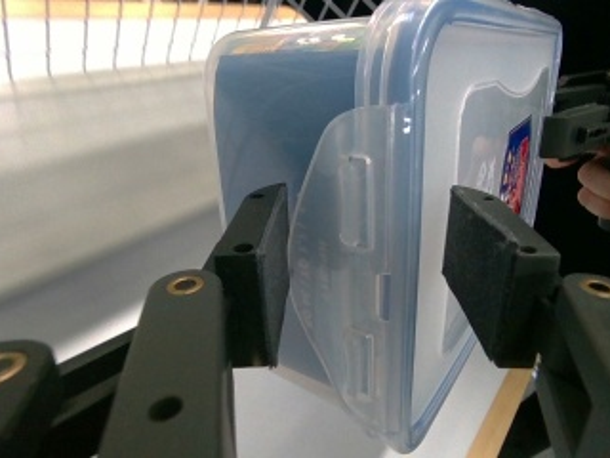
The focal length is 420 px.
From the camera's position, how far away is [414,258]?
0.121 m

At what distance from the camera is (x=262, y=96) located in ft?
0.476

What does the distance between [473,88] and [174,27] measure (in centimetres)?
39.3

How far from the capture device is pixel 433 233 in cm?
14.3

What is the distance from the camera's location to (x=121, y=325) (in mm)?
258

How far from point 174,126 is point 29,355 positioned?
312 mm

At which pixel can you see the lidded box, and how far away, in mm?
(433, 172), 133 mm

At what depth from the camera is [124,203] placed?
290 millimetres

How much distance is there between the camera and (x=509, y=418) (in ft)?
1.120

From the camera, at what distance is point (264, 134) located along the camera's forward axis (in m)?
0.151

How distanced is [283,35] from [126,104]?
245 millimetres

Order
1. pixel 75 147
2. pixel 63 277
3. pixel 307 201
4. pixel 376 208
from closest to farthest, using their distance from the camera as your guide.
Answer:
1. pixel 376 208
2. pixel 307 201
3. pixel 63 277
4. pixel 75 147

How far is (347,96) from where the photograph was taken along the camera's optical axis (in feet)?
0.389

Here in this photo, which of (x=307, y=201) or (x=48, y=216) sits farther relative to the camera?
(x=48, y=216)

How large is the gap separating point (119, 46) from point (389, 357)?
392 millimetres

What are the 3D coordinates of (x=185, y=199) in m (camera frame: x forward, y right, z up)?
(0.314, -0.087, 0.022)

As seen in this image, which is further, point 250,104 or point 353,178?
point 250,104

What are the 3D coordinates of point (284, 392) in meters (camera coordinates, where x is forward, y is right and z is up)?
(0.274, -0.013, -0.107)
